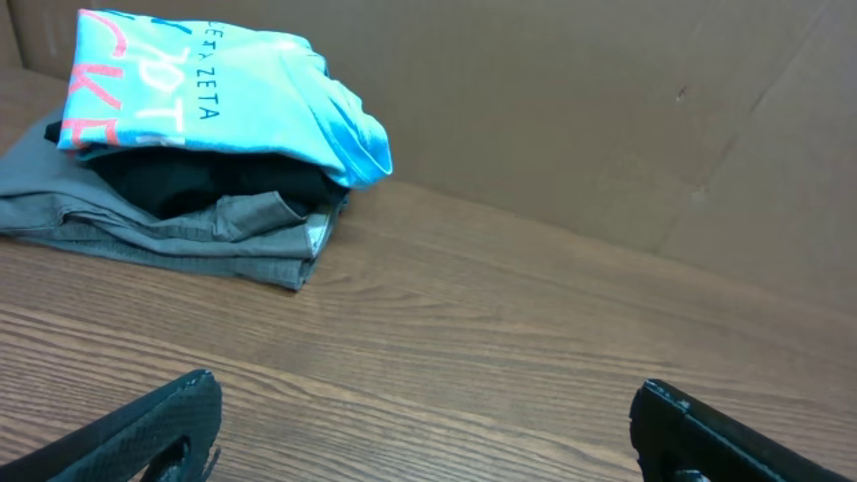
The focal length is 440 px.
Fingertips to the cloth @ (197, 86), what's the distance? Answer: Around 13.6 inches
